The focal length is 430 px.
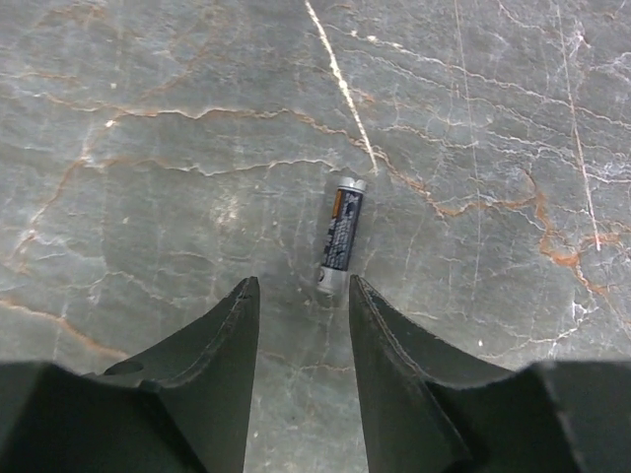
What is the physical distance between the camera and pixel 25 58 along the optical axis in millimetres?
158

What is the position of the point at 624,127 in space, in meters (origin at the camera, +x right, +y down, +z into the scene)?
(0.117, -0.041, 0.162)

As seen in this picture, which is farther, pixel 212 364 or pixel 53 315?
pixel 53 315

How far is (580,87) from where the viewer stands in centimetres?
16.1

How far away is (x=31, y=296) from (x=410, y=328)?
0.473 ft

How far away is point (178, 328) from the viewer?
0.526 feet

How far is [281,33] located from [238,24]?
0.017 m

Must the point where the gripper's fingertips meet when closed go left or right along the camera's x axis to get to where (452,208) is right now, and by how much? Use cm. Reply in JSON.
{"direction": "right", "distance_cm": 5.6}

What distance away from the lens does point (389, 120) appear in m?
0.160

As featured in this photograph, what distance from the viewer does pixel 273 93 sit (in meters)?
0.160

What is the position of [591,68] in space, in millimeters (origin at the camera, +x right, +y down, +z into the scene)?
(104, -63, 161)

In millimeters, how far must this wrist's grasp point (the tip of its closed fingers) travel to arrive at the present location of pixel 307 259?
14

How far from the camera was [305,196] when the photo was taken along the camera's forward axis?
0.526ft

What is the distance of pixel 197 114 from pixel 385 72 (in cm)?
7.2

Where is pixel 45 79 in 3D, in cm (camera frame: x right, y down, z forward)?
(-10.2, -6.0, 15.8)

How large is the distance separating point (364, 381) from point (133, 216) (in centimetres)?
10.6

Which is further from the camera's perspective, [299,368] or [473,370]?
[299,368]

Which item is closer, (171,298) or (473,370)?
(473,370)

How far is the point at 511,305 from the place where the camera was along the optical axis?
6.38 inches

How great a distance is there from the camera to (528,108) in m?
0.161

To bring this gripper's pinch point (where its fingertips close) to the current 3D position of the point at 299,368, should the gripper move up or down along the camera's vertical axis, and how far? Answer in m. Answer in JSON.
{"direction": "down", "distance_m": 0.032}

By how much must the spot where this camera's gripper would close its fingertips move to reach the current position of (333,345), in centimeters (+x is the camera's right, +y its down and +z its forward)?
(1.1, 2.4, 1.2)

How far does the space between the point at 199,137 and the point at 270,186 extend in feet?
0.107

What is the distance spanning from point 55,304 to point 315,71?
132 millimetres

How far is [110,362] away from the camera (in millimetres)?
160
